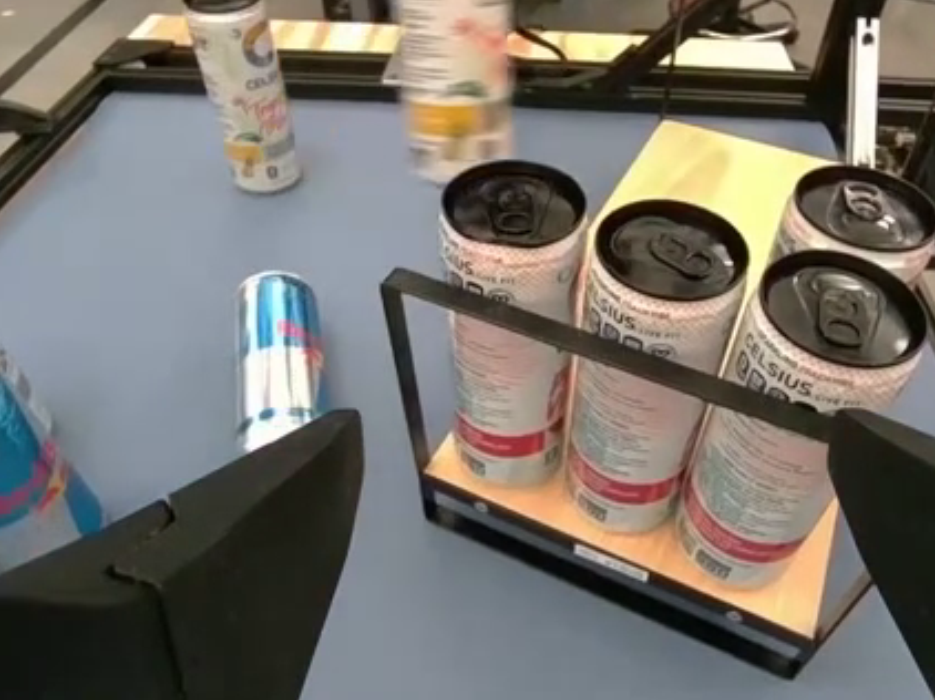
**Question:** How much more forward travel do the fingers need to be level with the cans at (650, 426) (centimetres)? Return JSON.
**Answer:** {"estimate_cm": 15.1}

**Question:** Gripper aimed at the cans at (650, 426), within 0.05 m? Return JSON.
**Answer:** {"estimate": false}

